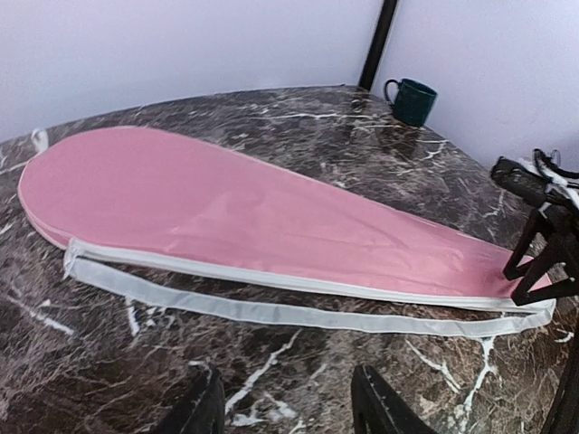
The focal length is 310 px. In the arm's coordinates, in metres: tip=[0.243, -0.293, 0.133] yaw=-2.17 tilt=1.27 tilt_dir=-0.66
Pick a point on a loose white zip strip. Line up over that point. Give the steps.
Loose white zip strip: at (272, 308)
Spot straight below the gripper: below the image
Error right in the image ≈ 0.013 m
Error up in the image ≈ 0.106 m
Image right, in the arm's axes = (cos(yaw), sin(yaw)) = (cos(-2.17), sin(-2.17)) = (-0.564, -0.826)
Image up, in the arm's axes = (-sin(yaw), cos(yaw)) = (0.826, -0.564)
Move = error right * image right + error up * image up = 0.013 * (-0.564, -0.826) + 0.106 * (0.826, -0.564) = (0.080, -0.071) m
Goal = tip + move = (0.243, -0.293) + (0.080, -0.071) = (0.323, -0.364) m
Length of the move = sqrt(0.080^2 + (-0.071)^2) = 0.107 m
Already lined up (within 0.02 m)? 0.107 >= 0.02, so no
